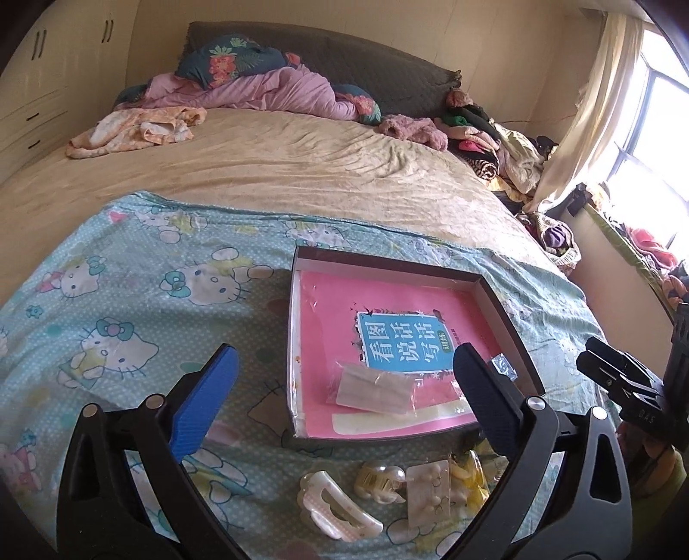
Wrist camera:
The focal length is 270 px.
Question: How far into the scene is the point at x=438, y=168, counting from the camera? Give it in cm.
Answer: 102.3

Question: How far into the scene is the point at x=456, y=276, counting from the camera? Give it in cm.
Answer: 39.2

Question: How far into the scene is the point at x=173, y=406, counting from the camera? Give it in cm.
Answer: 6.1

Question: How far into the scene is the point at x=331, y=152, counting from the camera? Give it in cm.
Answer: 77.9

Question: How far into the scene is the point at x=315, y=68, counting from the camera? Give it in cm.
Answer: 144.6

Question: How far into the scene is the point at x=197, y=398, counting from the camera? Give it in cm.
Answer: 7.0

